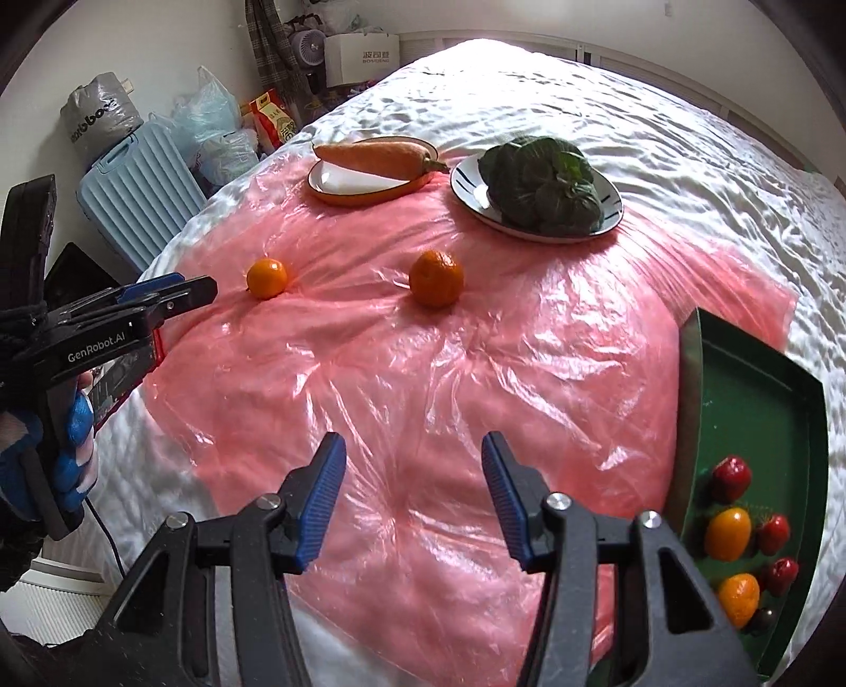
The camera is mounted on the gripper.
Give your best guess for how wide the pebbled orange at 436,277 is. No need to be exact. Maybe 4 cm.
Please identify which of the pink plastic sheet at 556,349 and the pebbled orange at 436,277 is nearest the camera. the pink plastic sheet
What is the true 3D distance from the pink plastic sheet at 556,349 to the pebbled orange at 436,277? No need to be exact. Close to 10 cm.
